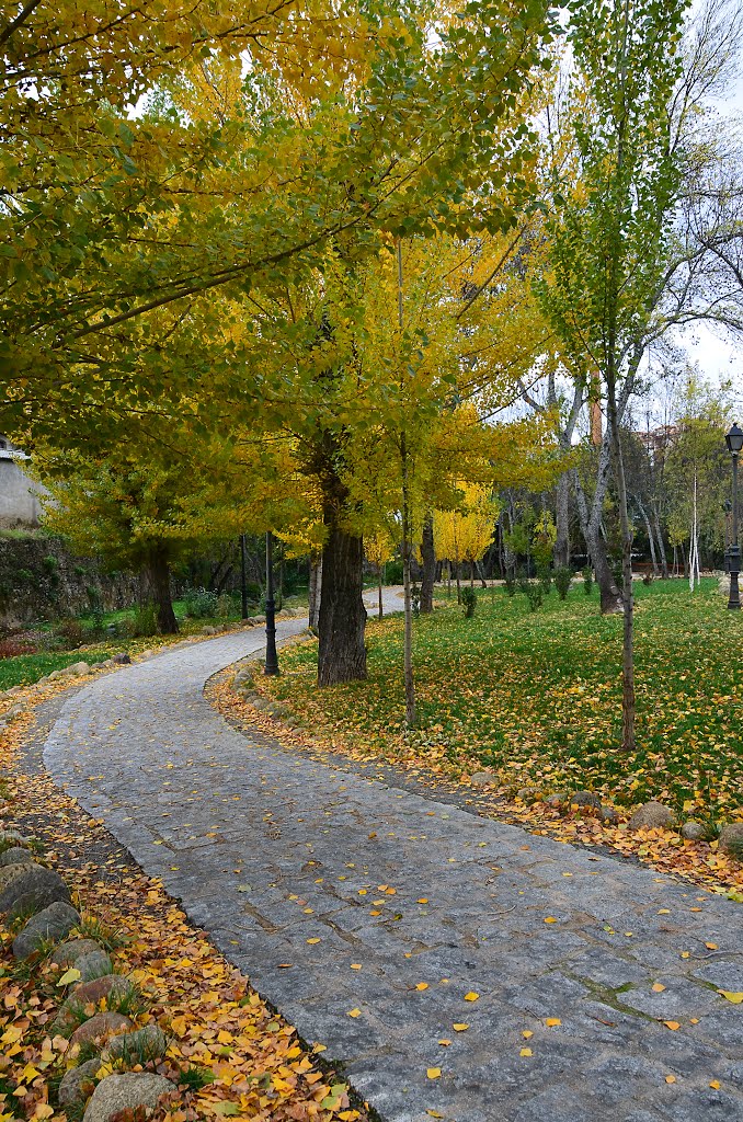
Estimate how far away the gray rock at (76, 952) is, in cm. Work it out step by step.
Endpoints: (54, 963), (93, 940)
Real size ≈ 19.7 cm
Apparent size = sqrt((93 - 54)^2 + (963 - 940)^2) = 45 px
Focal length ≈ 740 px
Distance = focal length * real size / apparent size = 740 * 19.7 / 45 = 324.0 cm
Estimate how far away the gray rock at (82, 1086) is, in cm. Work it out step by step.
Endpoints: (99, 1058), (62, 1107)
Real size ≈ 20.1 cm
Apparent size = sqrt((99 - 62)^2 + (1107 - 1058)^2) = 61 px
Distance = focal length * real size / apparent size = 740 * 20.1 / 61 = 243.8 cm
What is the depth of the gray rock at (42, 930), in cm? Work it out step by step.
Endpoints: (12, 952), (75, 909)
Real size ≈ 35.1 cm
Apparent size = sqrt((75 - 12)^2 + (952 - 909)^2) = 76 px
Distance = focal length * real size / apparent size = 740 * 35.1 / 76 = 341.8 cm
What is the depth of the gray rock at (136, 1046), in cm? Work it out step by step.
Endpoints: (107, 1056), (166, 1037)
Real size ≈ 21.3 cm
Apparent size = sqrt((166 - 107)^2 + (1056 - 1037)^2) = 62 px
Distance = focal length * real size / apparent size = 740 * 21.3 / 62 = 254.2 cm
